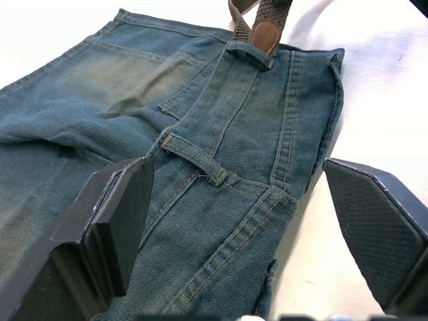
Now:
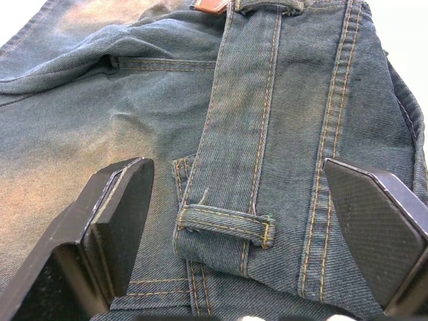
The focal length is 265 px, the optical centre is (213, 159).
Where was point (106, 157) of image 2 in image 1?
hidden
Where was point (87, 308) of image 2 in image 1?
on the gripper
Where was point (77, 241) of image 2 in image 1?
on the gripper
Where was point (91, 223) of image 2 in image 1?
on the gripper
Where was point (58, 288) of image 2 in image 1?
on the gripper
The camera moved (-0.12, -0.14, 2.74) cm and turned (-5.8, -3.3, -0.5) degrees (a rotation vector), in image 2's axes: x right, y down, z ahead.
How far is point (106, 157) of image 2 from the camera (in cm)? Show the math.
In image 1: hidden, so can't triangulate
Depth ≈ 17.5 cm
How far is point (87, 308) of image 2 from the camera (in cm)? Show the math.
In image 1: it moves with the camera, so can't triangulate
Depth ≈ 6.0 cm
